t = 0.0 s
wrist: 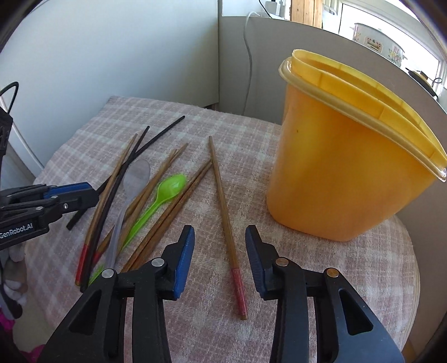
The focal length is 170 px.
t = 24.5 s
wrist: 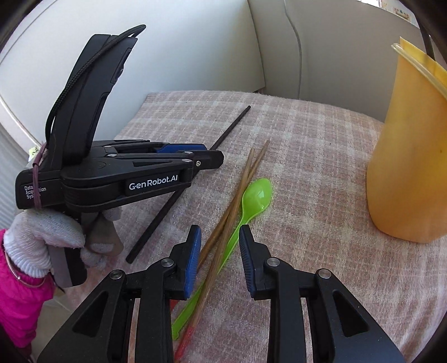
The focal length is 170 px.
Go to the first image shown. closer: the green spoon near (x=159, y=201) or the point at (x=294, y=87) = the point at (x=294, y=87)
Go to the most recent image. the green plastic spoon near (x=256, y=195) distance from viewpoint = 0.145 m
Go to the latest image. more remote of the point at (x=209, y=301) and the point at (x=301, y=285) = the point at (x=209, y=301)
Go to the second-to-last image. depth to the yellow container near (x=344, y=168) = 0.073 m
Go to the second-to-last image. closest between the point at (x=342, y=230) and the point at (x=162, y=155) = the point at (x=342, y=230)
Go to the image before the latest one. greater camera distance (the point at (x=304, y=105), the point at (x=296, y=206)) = the point at (x=296, y=206)
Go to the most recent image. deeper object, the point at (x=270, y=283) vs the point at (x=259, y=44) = the point at (x=259, y=44)
